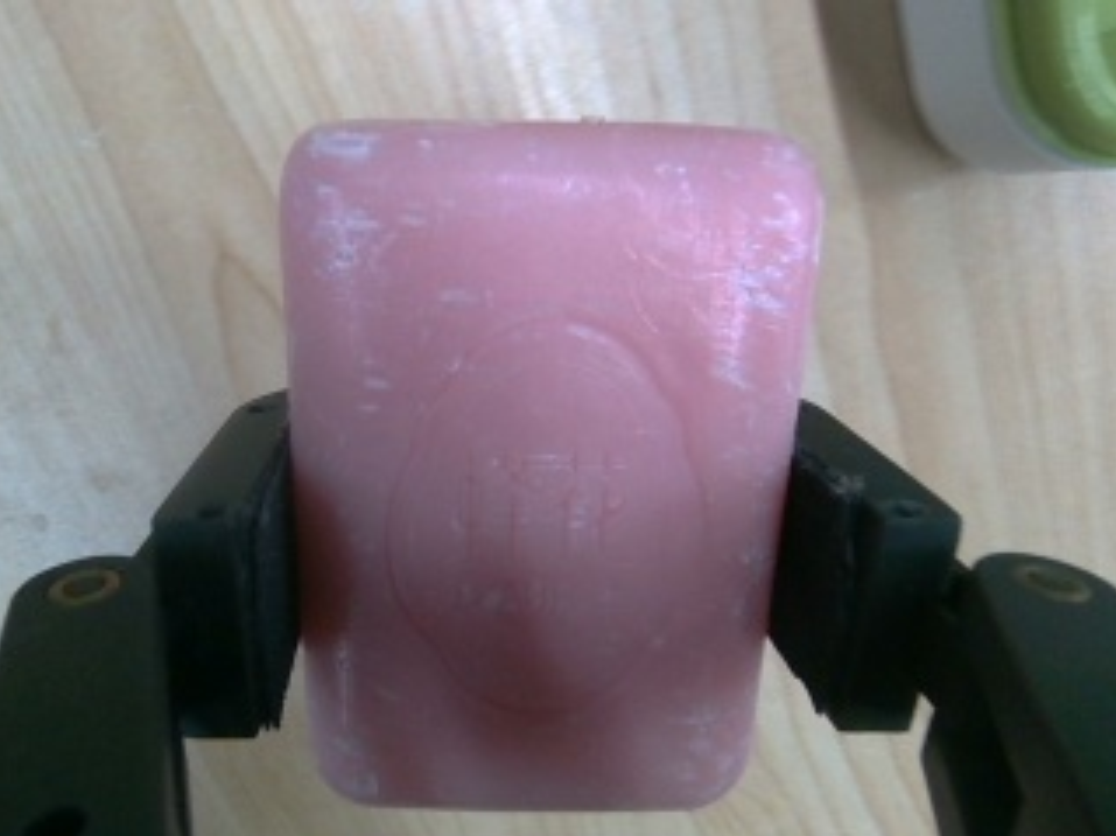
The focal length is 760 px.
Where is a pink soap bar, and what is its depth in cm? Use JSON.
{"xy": [547, 274], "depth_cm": 6.3}
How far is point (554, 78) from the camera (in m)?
0.129
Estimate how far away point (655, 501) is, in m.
0.068
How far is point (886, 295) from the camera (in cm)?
14.4
